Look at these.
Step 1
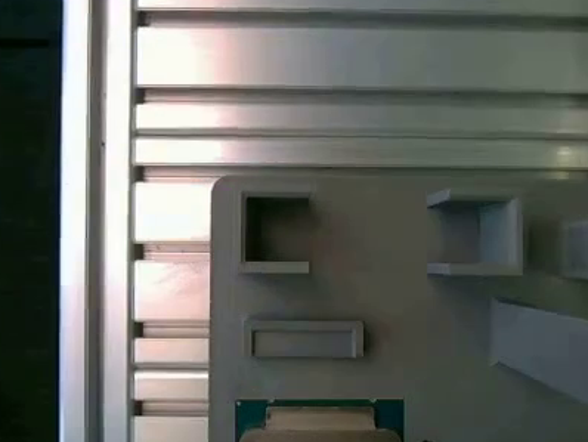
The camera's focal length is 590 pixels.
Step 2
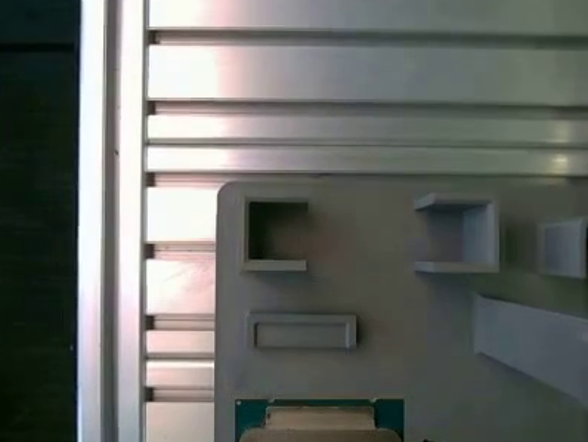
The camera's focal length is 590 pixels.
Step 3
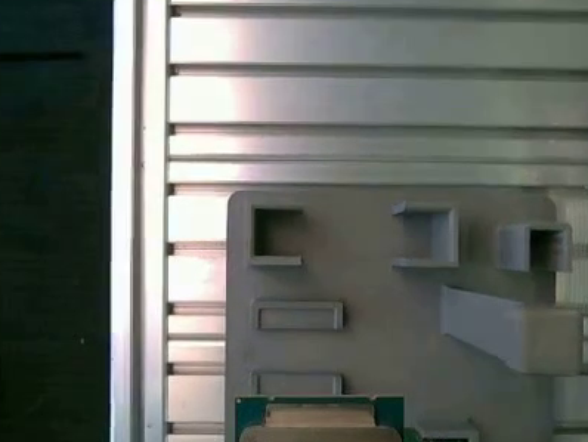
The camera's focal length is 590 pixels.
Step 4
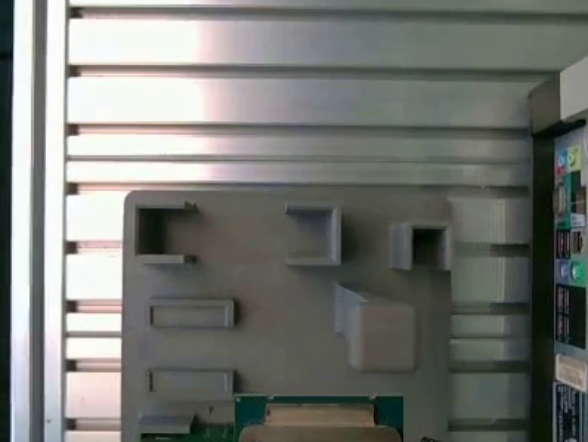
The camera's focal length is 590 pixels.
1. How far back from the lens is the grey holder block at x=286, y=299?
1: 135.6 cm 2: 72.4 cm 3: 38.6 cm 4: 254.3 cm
3
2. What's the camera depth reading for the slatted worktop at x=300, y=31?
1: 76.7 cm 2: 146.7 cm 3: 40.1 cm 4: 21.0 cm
3
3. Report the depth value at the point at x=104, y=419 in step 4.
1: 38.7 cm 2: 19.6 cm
1
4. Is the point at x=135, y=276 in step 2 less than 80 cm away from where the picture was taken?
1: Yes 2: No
1
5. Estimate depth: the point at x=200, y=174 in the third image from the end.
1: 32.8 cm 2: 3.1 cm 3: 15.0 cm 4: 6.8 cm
1
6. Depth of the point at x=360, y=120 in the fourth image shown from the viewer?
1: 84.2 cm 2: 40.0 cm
2
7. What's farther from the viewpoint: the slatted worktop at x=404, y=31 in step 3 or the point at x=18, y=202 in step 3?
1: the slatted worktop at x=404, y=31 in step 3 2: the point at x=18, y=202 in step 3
2
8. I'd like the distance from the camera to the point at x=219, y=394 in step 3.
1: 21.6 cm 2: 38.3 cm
2
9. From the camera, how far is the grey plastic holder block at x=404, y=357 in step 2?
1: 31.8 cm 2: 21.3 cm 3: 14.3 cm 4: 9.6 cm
1
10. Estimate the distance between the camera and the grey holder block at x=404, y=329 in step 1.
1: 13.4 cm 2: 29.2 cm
2
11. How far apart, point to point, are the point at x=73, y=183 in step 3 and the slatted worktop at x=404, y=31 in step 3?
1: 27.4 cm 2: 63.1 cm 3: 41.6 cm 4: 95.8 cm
4
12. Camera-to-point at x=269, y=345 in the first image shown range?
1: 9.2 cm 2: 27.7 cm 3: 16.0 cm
2
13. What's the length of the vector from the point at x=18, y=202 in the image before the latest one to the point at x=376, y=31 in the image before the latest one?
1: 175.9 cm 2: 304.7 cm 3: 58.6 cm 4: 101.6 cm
4
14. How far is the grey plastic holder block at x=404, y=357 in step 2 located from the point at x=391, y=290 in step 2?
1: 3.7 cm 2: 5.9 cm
1
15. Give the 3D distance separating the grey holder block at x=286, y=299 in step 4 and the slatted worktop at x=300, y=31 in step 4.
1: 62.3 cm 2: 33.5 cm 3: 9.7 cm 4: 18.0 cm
4
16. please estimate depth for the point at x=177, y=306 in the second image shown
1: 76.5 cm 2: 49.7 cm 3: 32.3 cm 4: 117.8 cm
3
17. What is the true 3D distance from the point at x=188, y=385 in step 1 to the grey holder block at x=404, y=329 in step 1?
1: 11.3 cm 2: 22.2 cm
1
